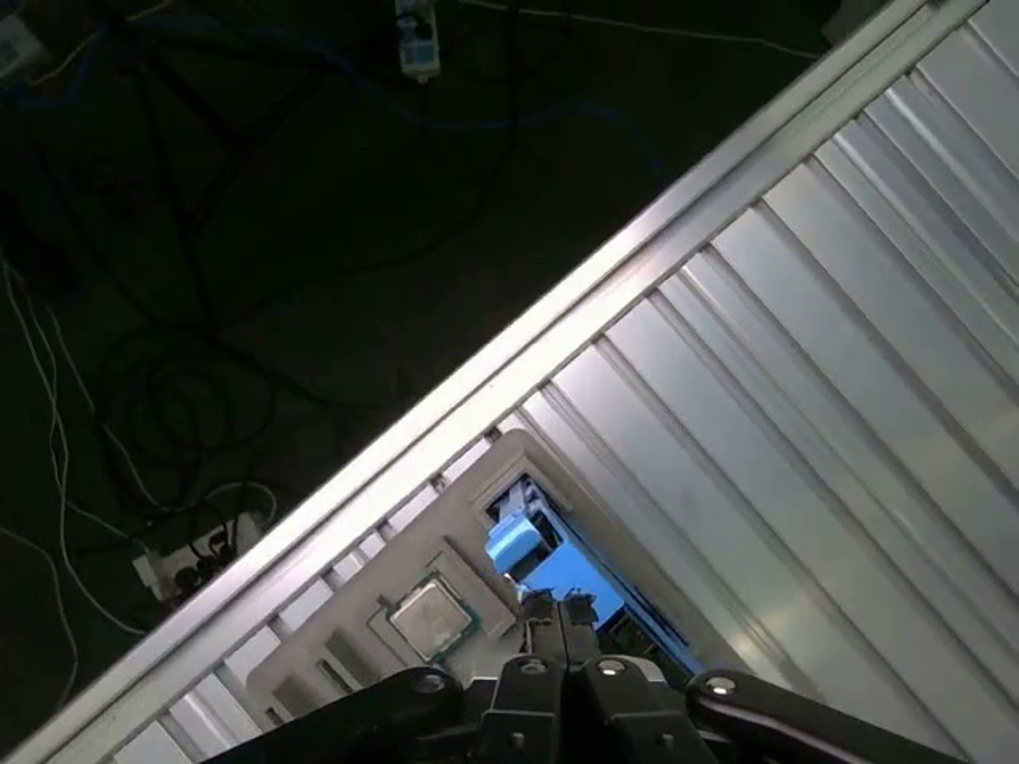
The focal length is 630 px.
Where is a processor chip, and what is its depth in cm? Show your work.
Position in the image: (430, 616)
Edge pixels: (409, 595), (453, 644)
Span in the image = √((453 - 409)² + (644 - 595)²) = 66 px
Real span ≈ 3.4 cm
Depth = focal length · real span / span in the image = 630 · 3.4 / 66 = 32.5 cm
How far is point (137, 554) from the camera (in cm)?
115.6
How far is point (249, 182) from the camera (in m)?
1.159
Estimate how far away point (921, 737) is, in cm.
34.3
